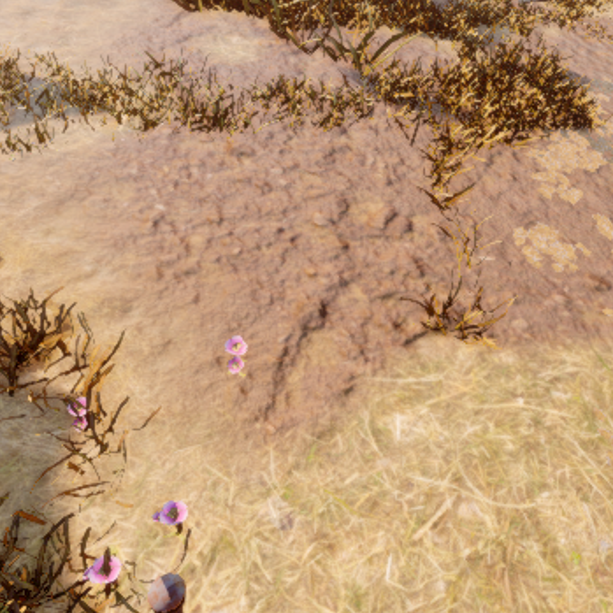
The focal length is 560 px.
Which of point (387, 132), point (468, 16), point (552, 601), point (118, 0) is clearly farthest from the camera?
point (468, 16)

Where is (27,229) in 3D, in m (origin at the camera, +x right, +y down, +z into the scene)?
(-2.55, -0.75, 5.77)

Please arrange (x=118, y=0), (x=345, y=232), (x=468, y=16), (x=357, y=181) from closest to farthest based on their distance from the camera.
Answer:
(x=345, y=232), (x=357, y=181), (x=118, y=0), (x=468, y=16)

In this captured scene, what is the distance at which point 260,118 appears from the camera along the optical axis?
24.4ft

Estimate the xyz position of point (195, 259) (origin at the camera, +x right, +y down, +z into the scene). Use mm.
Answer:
(-1013, -477, 5655)

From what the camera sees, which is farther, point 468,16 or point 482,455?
point 468,16

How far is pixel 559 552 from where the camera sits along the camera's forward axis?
3.86 meters

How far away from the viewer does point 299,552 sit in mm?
3835

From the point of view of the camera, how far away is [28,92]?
664cm

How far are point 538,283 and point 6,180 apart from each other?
221 inches

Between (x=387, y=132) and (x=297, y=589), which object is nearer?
(x=297, y=589)

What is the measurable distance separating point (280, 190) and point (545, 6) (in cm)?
919

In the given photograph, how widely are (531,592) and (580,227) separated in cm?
449

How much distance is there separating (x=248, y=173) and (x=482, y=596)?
16.1 feet

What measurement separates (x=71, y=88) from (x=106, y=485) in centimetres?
503

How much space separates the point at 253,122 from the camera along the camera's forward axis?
290 inches

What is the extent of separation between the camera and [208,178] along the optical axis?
6565 millimetres

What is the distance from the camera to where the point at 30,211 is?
19.6 feet

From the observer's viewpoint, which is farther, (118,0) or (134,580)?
(118,0)

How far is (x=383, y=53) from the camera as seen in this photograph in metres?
9.27

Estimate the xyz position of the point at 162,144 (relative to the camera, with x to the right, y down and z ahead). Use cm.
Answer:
(-163, -193, 691)

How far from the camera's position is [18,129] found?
21.4ft

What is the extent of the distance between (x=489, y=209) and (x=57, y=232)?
463 centimetres
